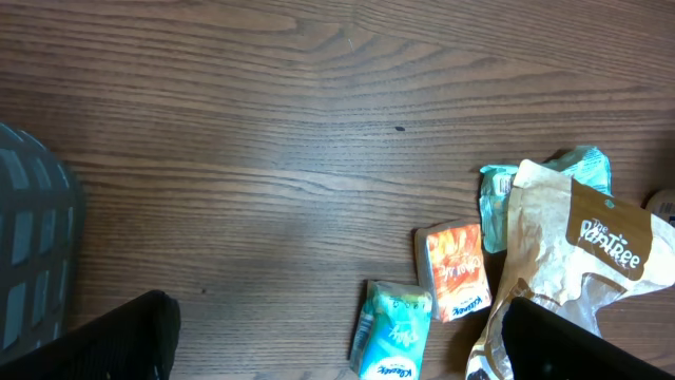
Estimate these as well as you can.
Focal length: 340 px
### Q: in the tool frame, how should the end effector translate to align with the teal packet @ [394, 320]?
4.3 centimetres right and 12.9 centimetres down.

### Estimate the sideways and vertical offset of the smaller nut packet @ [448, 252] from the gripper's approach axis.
8.9 centimetres right and 9.5 centimetres down.

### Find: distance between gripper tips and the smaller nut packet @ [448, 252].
20.4 centimetres.

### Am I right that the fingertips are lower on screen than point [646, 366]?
No.

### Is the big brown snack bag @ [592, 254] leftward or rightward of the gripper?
Right.

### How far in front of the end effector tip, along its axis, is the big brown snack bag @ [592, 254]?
13.9 centimetres.

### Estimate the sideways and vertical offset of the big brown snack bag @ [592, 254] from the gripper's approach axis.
19.2 centimetres right and 8.4 centimetres down.

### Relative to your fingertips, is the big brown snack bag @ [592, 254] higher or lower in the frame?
Higher.

